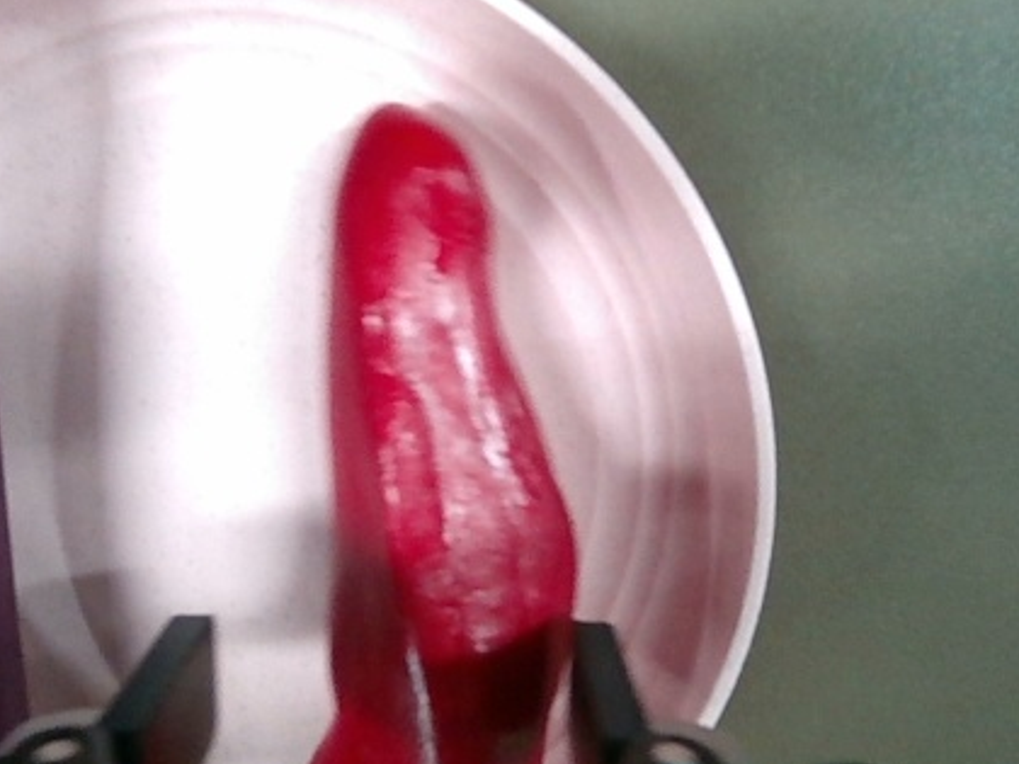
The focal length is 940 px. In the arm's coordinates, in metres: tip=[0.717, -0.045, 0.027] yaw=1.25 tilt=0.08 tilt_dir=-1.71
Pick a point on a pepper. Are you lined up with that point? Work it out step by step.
Pepper: at (454, 542)
Spot straight below the gripper: (390, 700)
Offset right in the picture ~ 0.013 m
Offset up in the picture ~ 0.033 m
Picture right, in the arm's axes = (cos(yaw), sin(yaw)) = (cos(1.25), sin(1.25)) = (0.315, 0.949)
Picture up, in the arm's axes = (-sin(yaw), cos(yaw)) = (-0.949, 0.315)
Move = offset right * picture right + offset up * picture up = 0.013 * (0.315, 0.949) + 0.033 * (-0.949, 0.315) = (-0.027, 0.023) m
Target = tip + move = (0.717, -0.045) + (-0.027, 0.023) = (0.690, -0.022) m
Distance to move = sqrt((-0.027)**2 + 0.023**2) = 0.035 m
Lined up (within 0.02 m)? 0.035 >= 0.02, so no
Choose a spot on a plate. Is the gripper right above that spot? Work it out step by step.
Plate: at (185, 56)
Spot straight below the gripper: (390, 700)
Offset right in the picture ~ -0.037 m
Offset up in the picture ~ 0.115 m
Picture right, in the arm's axes = (cos(yaw), sin(yaw)) = (cos(1.25), sin(1.25)) = (0.315, 0.949)
Picture up, in the arm's axes = (-sin(yaw), cos(yaw)) = (-0.949, 0.315)
Move = offset right * picture right + offset up * picture up = -0.037 * (0.315, 0.949) + 0.115 * (-0.949, 0.315) = (-0.121, 0.001) m
Target = tip + move = (0.717, -0.045) + (-0.121, 0.001) = (0.596, -0.044) m
Distance to move = sqrt((-0.121)**2 + 0.001**2) = 0.121 m
Lined up (within 0.02 m)? 0.121 >= 0.02, so no
